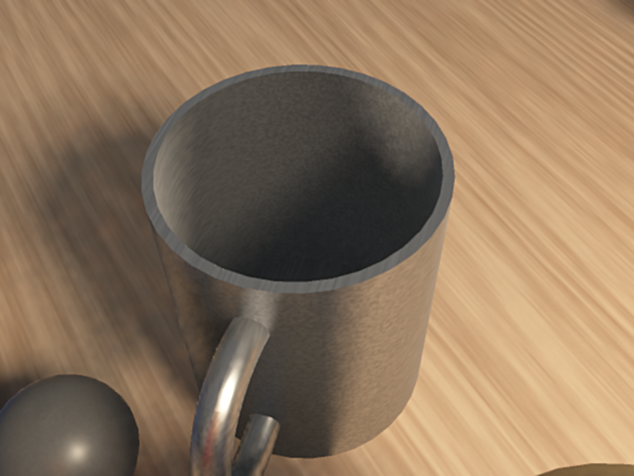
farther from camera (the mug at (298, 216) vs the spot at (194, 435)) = The mug at (298, 216)
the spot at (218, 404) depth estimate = 17 centimeters
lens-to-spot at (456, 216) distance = 30 centimeters
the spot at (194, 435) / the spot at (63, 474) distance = 6 centimeters
